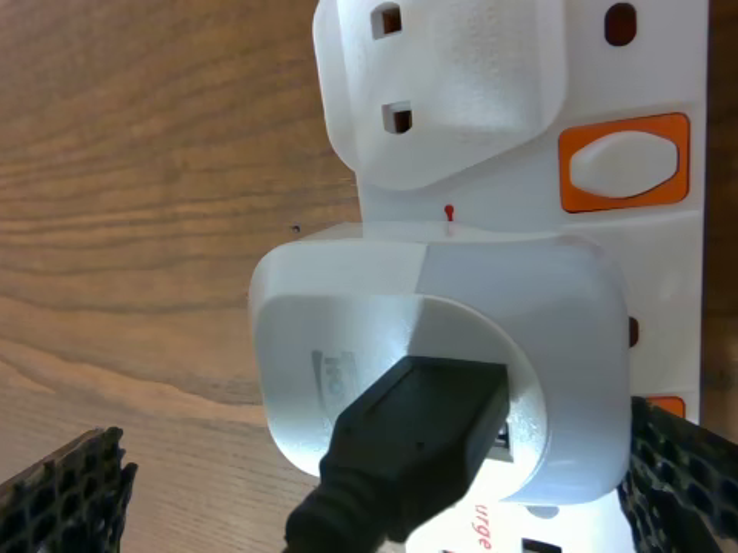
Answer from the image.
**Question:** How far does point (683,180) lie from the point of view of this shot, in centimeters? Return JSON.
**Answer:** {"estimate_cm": 8.9}

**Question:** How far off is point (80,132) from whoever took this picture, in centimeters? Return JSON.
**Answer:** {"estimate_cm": 18.2}

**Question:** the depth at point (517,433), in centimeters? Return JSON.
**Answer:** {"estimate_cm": 7.4}

